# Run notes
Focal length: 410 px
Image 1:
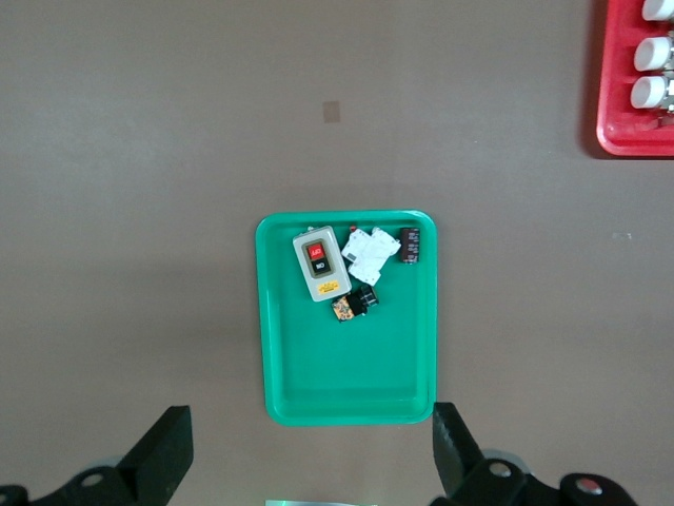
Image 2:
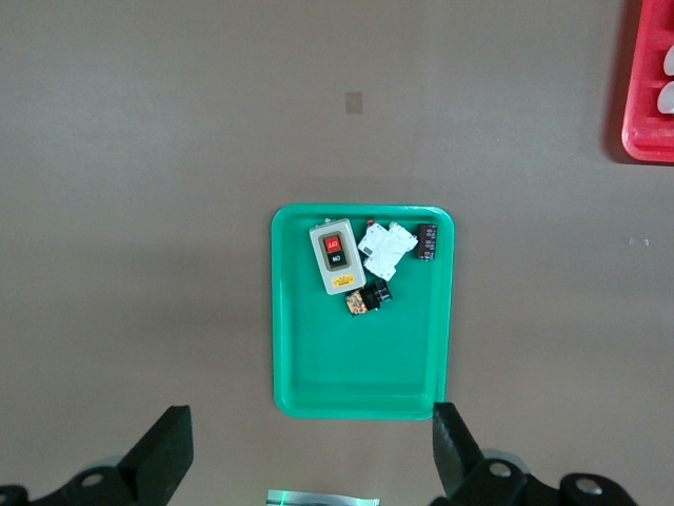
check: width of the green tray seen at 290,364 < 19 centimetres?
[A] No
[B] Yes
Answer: A
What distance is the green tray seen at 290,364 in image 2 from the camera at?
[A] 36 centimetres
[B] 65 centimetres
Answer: B
